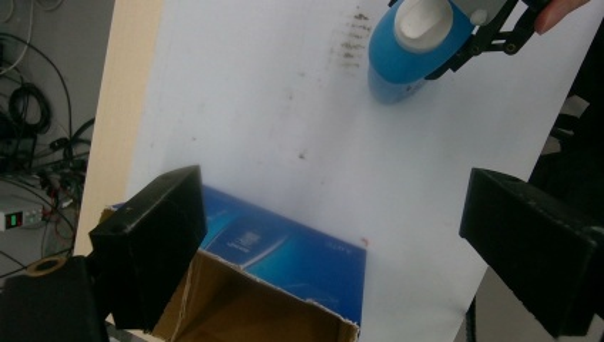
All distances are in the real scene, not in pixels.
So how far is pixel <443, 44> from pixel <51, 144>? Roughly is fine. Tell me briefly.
distance from pixel <443, 44> to pixel <51, 144> is roughly 162 cm

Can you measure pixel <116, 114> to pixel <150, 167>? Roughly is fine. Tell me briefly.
The distance from pixel <116, 114> to pixel <150, 167> is 10 cm.

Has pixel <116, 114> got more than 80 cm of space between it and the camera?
no

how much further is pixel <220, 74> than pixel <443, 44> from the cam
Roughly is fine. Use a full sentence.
Subtracting the depth of pixel <443, 44> from that of pixel <220, 74> gives 22 cm.

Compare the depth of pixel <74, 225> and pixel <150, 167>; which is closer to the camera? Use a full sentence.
Between pixel <74, 225> and pixel <150, 167>, the one that comes first in depth is pixel <150, 167>.

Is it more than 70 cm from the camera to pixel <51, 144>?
yes

